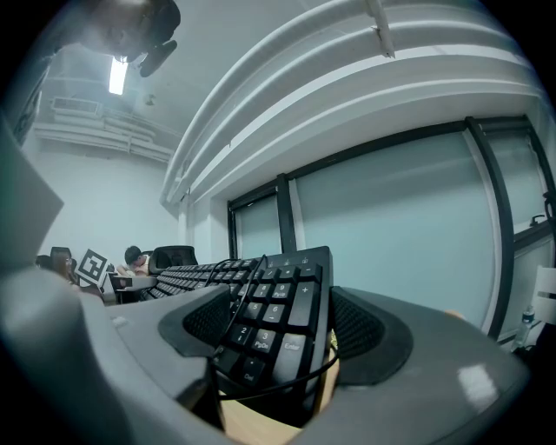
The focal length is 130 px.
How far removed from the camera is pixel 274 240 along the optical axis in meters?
1.310

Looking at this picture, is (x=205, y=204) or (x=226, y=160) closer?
(x=226, y=160)

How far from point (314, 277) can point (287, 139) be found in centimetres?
96.4

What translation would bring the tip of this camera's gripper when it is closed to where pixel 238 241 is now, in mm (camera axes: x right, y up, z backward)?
(-513, -191, -1573)

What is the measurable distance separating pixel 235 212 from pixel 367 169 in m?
1.545

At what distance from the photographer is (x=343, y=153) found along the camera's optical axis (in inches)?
33.41

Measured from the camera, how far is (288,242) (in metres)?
1.080

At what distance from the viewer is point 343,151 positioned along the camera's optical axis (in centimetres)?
84.4

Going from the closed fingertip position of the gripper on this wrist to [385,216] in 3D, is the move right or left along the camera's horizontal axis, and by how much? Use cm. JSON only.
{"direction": "right", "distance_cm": 70.4}

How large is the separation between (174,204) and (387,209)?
9.619 feet

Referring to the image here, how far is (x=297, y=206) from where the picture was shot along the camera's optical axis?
3.768ft

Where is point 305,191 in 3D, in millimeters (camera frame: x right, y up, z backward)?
(239, 271, -1112)

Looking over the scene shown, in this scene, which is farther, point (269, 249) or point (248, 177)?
point (269, 249)

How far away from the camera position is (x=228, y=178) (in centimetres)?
130.2

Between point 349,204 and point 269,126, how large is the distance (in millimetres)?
817

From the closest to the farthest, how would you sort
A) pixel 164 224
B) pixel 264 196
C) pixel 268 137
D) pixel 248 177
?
pixel 268 137
pixel 248 177
pixel 264 196
pixel 164 224

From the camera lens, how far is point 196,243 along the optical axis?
1.814 m

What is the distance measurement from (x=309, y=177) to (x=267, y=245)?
0.795 meters

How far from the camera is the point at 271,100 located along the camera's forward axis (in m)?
0.605

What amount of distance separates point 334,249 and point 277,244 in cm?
55.0

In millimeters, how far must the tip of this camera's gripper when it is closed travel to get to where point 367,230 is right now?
914

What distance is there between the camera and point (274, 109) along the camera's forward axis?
0.724 metres

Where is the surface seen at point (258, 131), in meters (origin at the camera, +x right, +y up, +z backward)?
(-0.149, 0.698, -0.882)

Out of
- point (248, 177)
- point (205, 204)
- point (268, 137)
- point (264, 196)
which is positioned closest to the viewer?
point (268, 137)

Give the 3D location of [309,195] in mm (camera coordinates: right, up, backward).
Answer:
(270, 227, -1084)

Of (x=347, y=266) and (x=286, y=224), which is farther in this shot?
(x=286, y=224)

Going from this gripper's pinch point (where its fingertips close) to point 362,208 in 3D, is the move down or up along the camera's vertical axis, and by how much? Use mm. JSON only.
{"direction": "up", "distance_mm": 154}
